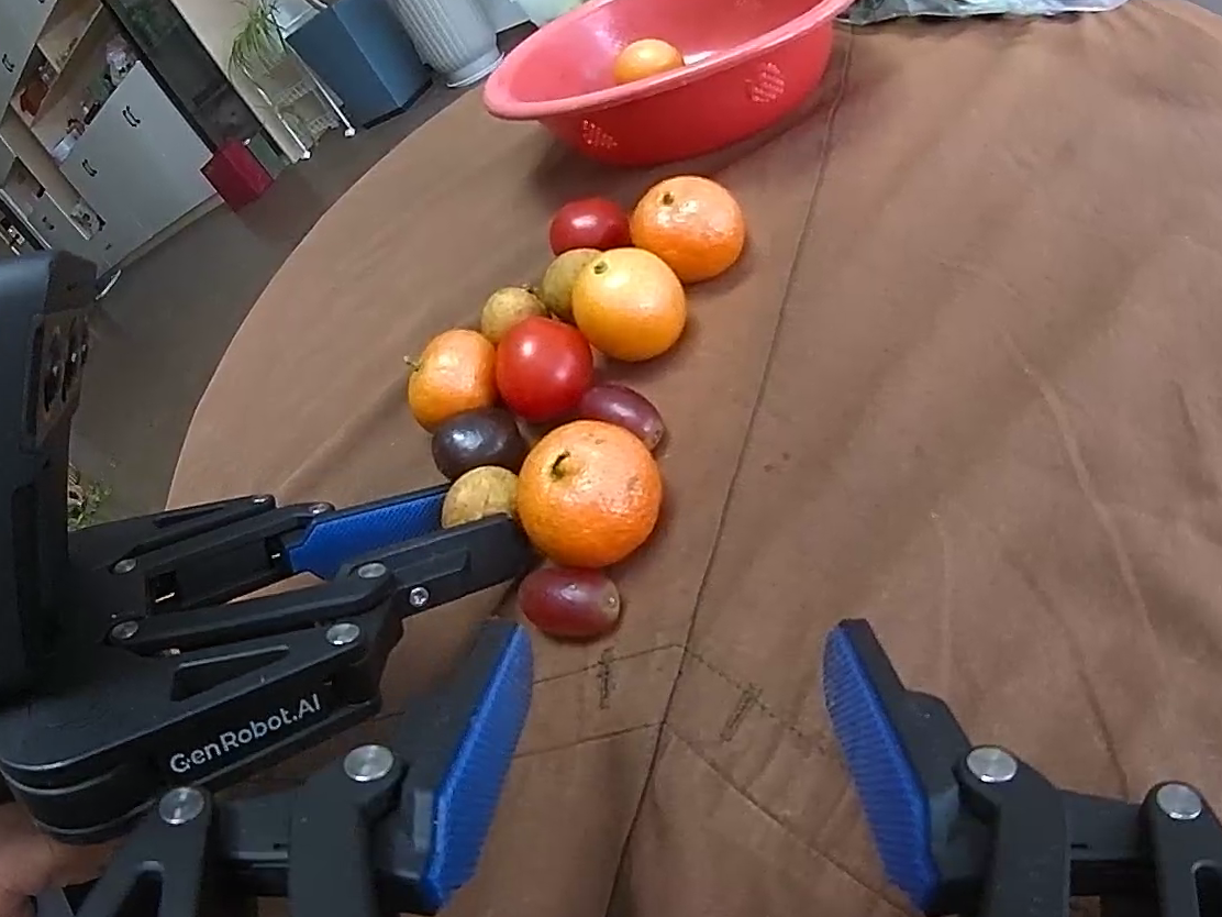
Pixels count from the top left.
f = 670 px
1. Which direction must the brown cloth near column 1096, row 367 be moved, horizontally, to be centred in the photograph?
left
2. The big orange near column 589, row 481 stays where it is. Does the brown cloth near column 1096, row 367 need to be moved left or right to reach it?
left
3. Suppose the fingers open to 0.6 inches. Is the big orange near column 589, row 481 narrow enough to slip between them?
no
